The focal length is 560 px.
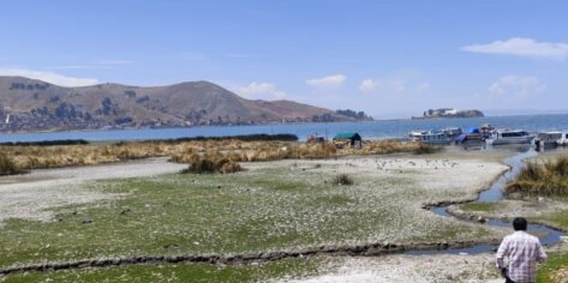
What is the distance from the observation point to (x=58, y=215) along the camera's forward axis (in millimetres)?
28821

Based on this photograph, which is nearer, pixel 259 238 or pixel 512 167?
pixel 259 238

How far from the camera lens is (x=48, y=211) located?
30.1 metres

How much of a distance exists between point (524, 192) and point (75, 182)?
3350 cm

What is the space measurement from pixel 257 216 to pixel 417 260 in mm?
10314

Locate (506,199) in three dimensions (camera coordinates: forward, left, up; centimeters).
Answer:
(3271, -1283, -337)

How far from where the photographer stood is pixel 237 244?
862 inches

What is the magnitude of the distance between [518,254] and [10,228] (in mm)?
22794

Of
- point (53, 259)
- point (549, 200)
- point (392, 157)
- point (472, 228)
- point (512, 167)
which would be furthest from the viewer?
point (392, 157)

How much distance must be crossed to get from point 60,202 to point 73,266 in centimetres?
1617

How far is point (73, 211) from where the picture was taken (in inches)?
1175

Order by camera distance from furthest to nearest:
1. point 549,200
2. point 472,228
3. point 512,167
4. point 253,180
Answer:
1. point 512,167
2. point 253,180
3. point 549,200
4. point 472,228

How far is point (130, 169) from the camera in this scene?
59.1m

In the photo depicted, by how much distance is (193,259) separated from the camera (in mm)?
19707

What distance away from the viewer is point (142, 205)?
104ft

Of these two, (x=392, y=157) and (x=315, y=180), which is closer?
(x=315, y=180)

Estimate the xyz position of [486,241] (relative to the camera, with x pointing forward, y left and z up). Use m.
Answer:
(21.90, -7.86, -3.89)

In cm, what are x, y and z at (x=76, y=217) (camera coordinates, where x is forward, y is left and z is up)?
(2797, 1045, -384)

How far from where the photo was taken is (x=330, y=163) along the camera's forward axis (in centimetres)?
6291

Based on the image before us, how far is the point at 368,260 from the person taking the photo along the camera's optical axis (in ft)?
63.9

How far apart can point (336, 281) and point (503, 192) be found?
884 inches

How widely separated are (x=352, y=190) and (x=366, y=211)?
8.53 m

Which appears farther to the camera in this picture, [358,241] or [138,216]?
[138,216]
